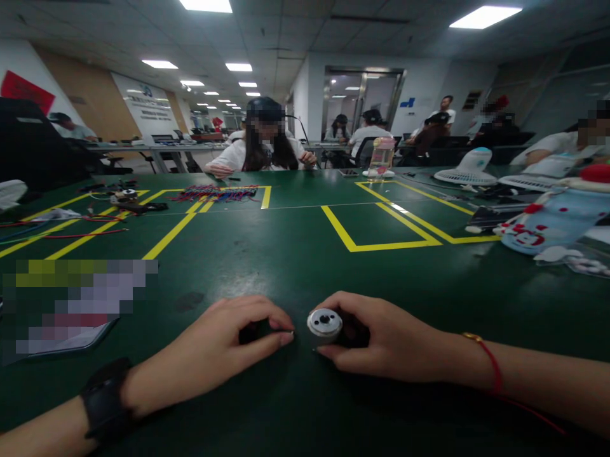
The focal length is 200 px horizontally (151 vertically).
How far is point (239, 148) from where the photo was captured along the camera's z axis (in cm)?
111.9

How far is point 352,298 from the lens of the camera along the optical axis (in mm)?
195

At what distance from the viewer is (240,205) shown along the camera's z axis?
0.60 m

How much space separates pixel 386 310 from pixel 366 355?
51 mm

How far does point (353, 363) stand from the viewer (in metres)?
0.17

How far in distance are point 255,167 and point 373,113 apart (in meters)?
2.09

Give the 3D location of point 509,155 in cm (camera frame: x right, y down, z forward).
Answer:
(173.0, -82.1, 165.6)

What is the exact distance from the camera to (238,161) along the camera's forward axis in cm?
113.2

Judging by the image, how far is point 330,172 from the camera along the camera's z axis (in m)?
1.01

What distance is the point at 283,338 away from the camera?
0.651 ft

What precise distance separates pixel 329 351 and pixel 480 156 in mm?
1037

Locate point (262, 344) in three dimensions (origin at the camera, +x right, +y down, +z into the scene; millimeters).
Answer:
(-40, 143, 184)

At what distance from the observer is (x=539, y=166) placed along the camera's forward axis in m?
0.70

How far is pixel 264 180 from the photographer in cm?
115.4

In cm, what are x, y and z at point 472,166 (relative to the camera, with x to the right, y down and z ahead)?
(67.3, -33.4, 78.7)
